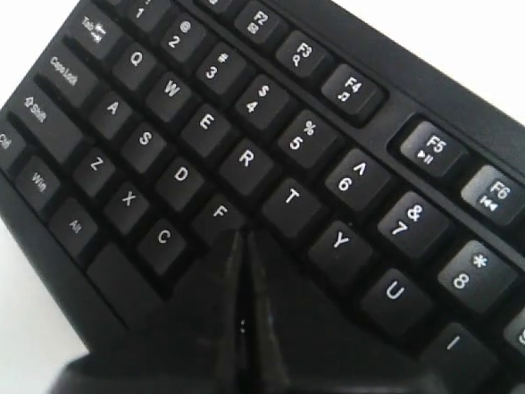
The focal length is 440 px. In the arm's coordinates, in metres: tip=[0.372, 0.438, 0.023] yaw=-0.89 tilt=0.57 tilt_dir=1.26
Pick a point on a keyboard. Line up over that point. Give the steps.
Keyboard: at (202, 101)
Going straight down, the gripper lands at: (258, 278)
Gap right in the picture ≈ -0.022 m
Gap up in the picture ≈ 0.057 m
Picture right, in the arm's axes = (cos(yaw), sin(yaw)) = (cos(-0.89), sin(-0.89)) = (0.629, -0.777)
Picture up, in the arm's axes = (-sin(yaw), cos(yaw)) = (0.777, 0.629)
Move = gap right × picture right + gap up × picture up = -0.022 × (0.629, -0.777) + 0.057 × (0.777, 0.629) = (0.030, 0.053) m
Goal = tip + move = (0.372, 0.438) + (0.030, 0.053) = (0.402, 0.491) m
Length of the move = √(0.030² + 0.053²) = 0.061 m
Lined up before moving (within 0.02 m)? 0.061 ≥ 0.02, so no
